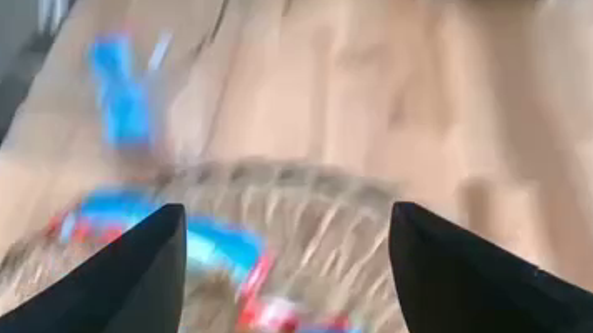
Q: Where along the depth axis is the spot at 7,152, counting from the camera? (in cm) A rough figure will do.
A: approximately 36 centimeters
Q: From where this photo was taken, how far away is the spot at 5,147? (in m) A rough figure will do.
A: approximately 0.36 meters
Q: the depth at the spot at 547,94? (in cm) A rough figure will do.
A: approximately 42 centimeters
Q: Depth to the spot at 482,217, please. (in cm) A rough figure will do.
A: approximately 35 centimeters
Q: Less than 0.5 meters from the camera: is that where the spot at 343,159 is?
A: yes
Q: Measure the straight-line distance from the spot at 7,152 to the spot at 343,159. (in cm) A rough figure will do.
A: approximately 23 centimeters
